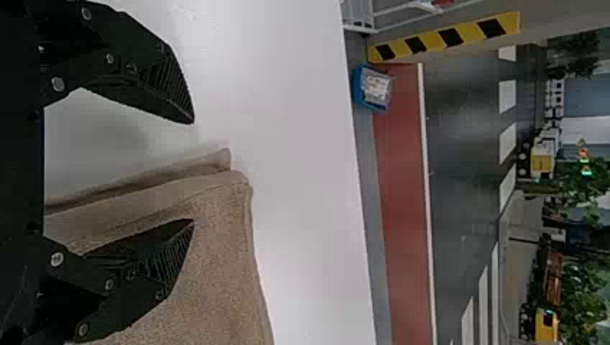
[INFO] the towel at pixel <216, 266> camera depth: 24 cm
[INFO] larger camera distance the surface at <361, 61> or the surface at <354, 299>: the surface at <361, 61>
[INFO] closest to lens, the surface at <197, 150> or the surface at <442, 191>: the surface at <197, 150>
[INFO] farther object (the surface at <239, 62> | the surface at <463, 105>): the surface at <463, 105>
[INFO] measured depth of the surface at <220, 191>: 23 cm
